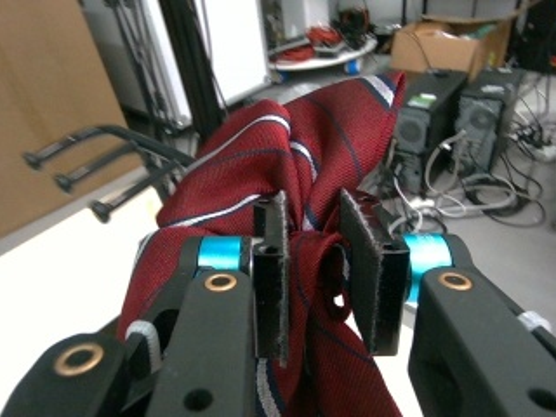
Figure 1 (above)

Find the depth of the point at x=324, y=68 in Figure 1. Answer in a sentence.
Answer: The point at x=324, y=68 in Figure 1 has a depth from the camera of 9.0 feet.
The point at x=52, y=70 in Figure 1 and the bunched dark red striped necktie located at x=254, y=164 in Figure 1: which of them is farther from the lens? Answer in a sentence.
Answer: Depth comparison of the point at x=52, y=70 in Figure 1 and the bunched dark red striped necktie located at x=254, y=164 in Figure 1: the farther is the point at x=52, y=70 in Figure 1.
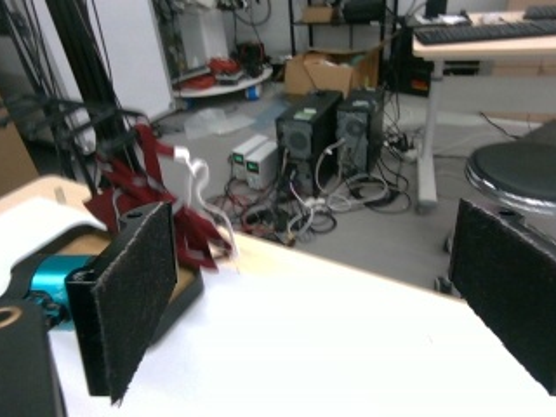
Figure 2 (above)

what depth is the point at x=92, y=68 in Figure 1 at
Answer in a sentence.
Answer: In camera coordinates, the point at x=92, y=68 in Figure 1 has a depth of 5.4 feet.
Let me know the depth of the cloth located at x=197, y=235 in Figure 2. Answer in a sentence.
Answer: The distance from the camera to the cloth located at x=197, y=235 in Figure 2 is 1.1 feet.
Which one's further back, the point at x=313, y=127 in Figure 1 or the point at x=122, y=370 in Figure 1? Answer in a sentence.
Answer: Seen from the camera, of the point at x=313, y=127 in Figure 1 and the point at x=122, y=370 in Figure 1 the further one is the point at x=313, y=127 in Figure 1.
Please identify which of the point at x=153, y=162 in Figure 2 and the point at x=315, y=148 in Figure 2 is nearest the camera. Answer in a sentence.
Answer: Of the point at x=153, y=162 in Figure 2 and the point at x=315, y=148 in Figure 2, the shallower in depth is the point at x=153, y=162 in Figure 2.
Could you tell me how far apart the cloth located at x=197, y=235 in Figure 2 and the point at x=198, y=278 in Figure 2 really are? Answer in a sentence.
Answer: The distance from the cloth located at x=197, y=235 in Figure 2 to the point at x=198, y=278 in Figure 2 is 0.2 feet.
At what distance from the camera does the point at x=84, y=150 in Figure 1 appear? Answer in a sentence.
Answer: In camera coordinates, the point at x=84, y=150 in Figure 1 has a depth of 5.7 feet.
